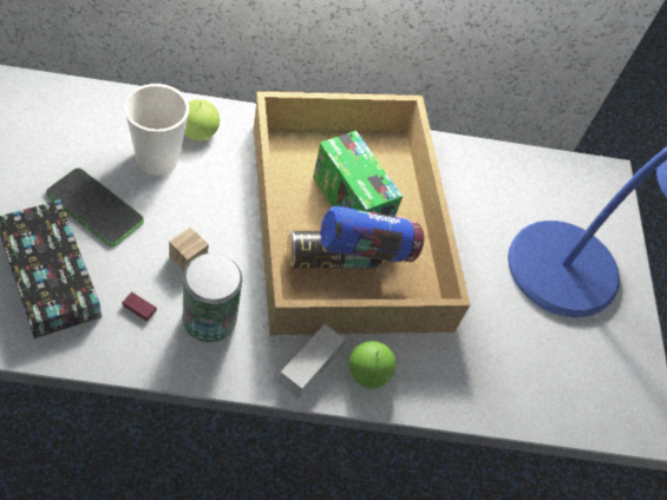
Camera distance of the box at x=47, y=268? -> 1.10 m
Estimate the camera's range to the block at x=311, y=361. -> 1.09 m
Nearer to camera: the jar at x=371, y=235, or the point at x=582, y=48? -> the jar at x=371, y=235
